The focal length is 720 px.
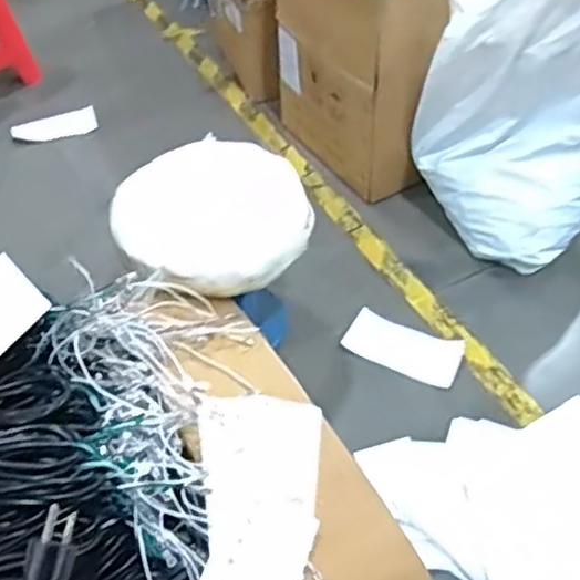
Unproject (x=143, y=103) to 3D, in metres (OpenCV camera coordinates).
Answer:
(-0.374, -0.475, 1.863)

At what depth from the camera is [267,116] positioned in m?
1.74

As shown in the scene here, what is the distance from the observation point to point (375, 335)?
1.23m

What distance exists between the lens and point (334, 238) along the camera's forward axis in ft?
4.61

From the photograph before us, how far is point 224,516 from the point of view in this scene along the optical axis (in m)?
0.73

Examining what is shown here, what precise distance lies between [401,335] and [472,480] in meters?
0.29

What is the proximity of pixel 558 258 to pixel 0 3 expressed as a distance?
1.46 m

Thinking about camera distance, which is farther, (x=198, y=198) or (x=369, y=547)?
(x=198, y=198)

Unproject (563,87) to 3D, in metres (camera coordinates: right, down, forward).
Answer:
(0.458, -0.337, 1.212)

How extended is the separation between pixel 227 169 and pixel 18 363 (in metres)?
0.48

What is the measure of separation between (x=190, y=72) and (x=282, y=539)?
1.46 m

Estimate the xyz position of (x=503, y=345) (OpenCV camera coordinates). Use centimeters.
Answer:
(36.3, 9.6, 122.8)

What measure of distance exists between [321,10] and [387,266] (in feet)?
1.66

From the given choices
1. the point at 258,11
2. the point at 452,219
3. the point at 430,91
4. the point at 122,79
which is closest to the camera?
the point at 430,91

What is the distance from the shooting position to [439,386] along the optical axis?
3.783 feet

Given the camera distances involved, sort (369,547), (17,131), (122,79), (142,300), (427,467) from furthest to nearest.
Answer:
(122,79), (17,131), (427,467), (142,300), (369,547)

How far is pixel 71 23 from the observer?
2.11 metres

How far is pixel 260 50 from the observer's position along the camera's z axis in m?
1.64

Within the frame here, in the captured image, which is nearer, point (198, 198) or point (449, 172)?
point (198, 198)

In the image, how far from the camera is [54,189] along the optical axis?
1.65m

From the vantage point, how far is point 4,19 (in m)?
1.85

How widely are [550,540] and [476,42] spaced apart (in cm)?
74.4
